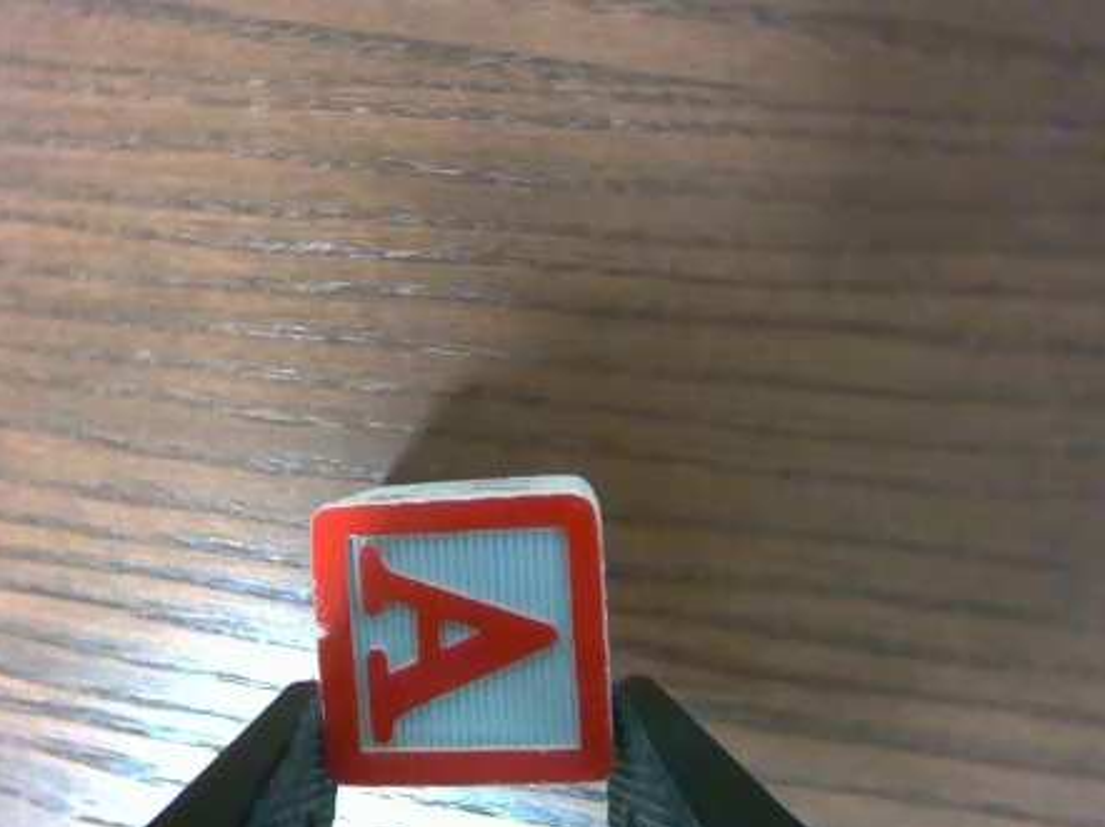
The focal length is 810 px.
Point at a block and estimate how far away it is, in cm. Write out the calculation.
Position in the image: (456, 560)
Opposite edges: (320, 642), (604, 626)
Size in the image = sqrt((604 - 320)**2 + (642 - 626)**2) = 284 px
Actual size ~ 3.1 cm
Depth = focal length * actual size / size in the image = 810 * 3.1 / 284 = 8.8 cm
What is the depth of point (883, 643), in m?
0.108
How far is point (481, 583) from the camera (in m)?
0.087
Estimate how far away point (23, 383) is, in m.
0.122
